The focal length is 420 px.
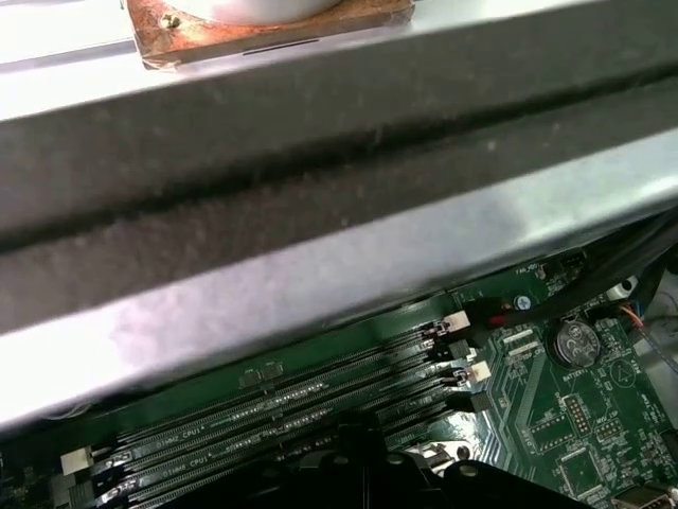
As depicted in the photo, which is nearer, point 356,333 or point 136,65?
point 356,333

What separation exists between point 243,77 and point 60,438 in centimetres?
17.4

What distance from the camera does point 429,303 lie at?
0.18 m

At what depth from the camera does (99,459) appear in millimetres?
143

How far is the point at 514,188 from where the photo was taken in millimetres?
32

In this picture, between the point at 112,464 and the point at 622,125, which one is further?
the point at 112,464

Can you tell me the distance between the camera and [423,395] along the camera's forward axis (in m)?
0.17

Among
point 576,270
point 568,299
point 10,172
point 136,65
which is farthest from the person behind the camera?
point 136,65

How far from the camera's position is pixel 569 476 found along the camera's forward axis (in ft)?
0.56

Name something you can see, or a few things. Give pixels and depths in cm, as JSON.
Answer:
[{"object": "case wall", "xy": [319, 244], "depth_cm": 2.8}]

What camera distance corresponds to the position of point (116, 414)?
0.15 meters

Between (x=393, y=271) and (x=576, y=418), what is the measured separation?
7.53 inches

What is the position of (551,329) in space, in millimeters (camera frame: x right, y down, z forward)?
(95, 31, 186)

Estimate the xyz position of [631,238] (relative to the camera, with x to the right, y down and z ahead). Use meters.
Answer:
(0.084, -0.006, 0.119)

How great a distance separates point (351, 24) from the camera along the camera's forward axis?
241 millimetres

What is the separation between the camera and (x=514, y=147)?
0.106 feet

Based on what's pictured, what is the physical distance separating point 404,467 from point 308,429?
0.215 ft

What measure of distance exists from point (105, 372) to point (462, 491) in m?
0.09
